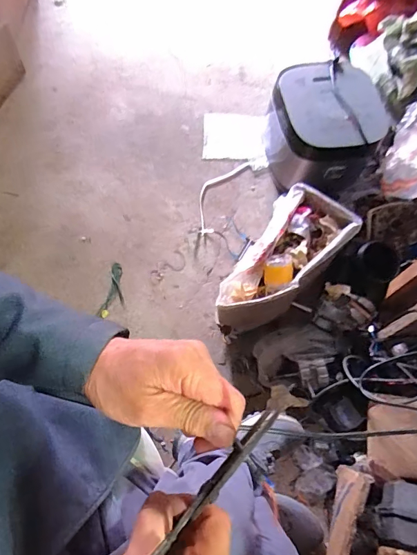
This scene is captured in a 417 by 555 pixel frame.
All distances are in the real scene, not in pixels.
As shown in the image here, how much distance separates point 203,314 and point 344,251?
16.55 inches

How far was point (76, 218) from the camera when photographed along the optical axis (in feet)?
3.773

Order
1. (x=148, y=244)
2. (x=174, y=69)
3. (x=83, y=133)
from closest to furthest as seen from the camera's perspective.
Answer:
(x=148, y=244) → (x=83, y=133) → (x=174, y=69)

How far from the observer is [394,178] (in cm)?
110.0

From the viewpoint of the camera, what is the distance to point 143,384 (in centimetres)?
26.2

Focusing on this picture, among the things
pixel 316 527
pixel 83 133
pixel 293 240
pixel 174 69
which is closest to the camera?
pixel 316 527

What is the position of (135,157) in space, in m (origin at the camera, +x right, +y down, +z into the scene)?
(-0.235, -0.373, 1.298)

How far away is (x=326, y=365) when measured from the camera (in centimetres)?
97.6

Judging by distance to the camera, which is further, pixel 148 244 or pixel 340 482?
pixel 148 244

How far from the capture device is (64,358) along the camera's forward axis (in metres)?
0.280

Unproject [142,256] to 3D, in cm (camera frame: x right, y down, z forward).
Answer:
(-18.8, -5.7, 113.1)

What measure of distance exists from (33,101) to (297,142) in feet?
2.749

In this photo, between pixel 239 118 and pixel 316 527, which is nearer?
pixel 316 527

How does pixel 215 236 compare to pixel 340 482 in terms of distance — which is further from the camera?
pixel 215 236

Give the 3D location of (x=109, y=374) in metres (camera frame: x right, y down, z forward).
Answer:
(-0.070, 0.068, 0.274)

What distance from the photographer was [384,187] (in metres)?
1.145

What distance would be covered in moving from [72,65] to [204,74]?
0.453 meters

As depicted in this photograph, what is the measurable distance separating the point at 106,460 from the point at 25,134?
1.147 meters

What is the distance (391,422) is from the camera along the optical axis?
0.825m

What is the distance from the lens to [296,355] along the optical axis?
0.997 metres

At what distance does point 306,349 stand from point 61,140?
3.119 feet

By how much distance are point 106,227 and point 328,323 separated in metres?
0.648

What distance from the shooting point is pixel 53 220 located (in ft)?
3.711
